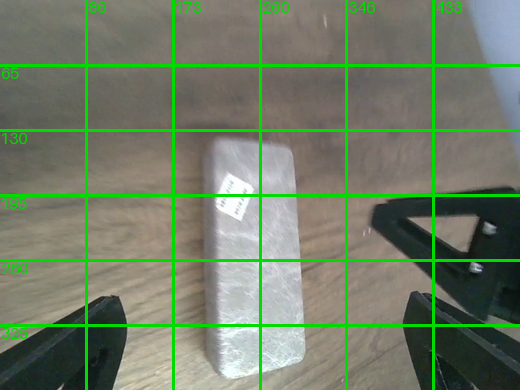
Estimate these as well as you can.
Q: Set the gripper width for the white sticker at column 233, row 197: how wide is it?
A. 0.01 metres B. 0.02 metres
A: B. 0.02 metres
